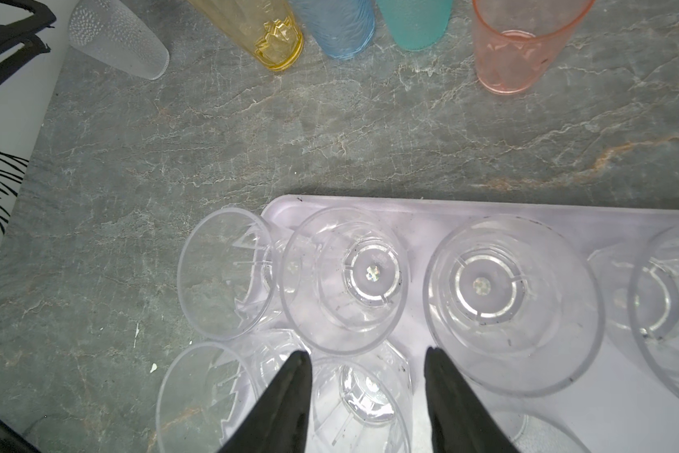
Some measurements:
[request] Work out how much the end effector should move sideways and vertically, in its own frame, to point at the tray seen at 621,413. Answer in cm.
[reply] 17.5 right, 11.5 down
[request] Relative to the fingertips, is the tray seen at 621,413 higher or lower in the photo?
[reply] lower
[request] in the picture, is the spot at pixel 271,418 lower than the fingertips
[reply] yes
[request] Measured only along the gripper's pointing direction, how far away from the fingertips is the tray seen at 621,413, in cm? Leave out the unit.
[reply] 4.4
